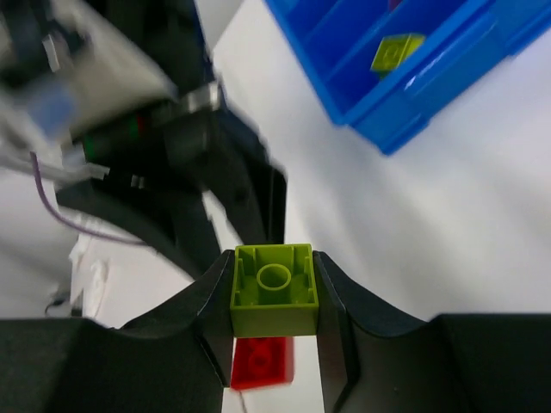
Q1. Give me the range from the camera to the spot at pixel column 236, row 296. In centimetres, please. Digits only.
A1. 12.1

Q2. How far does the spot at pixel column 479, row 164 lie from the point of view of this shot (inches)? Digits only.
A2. 11.2

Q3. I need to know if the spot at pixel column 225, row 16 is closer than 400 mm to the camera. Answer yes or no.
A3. No.

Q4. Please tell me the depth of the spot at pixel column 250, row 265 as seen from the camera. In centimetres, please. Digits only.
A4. 13.8

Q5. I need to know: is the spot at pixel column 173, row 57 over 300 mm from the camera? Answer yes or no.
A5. No.

